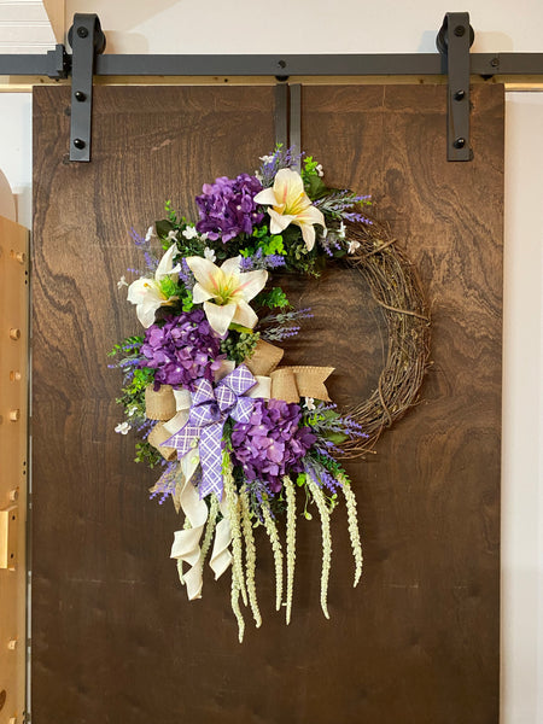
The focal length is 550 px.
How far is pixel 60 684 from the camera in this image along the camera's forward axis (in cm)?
124

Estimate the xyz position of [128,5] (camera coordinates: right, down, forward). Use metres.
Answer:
(-0.33, -0.83, 1.28)

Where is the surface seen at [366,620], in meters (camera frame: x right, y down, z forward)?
(0.21, 0.58, 1.22)

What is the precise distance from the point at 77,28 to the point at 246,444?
990mm

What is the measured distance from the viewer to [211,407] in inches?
40.4

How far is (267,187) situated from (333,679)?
42.5 inches

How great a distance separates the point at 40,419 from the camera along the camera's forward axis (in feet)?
4.09

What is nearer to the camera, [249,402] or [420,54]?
[249,402]

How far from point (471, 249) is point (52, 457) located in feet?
3.45

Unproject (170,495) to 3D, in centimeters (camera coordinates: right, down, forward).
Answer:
(-22, 30, 122)

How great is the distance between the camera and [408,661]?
4.01 ft

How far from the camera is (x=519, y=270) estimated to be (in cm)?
127

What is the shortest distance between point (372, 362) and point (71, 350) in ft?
2.22

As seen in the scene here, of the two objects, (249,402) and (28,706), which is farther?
(28,706)

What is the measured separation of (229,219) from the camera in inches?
40.6

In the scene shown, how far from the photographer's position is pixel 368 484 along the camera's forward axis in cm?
122

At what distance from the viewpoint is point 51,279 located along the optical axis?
1.24m

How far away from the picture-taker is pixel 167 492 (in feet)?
3.54

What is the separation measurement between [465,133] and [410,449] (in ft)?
2.32

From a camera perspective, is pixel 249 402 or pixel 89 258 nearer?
pixel 249 402

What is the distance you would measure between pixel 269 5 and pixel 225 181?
20.9 inches
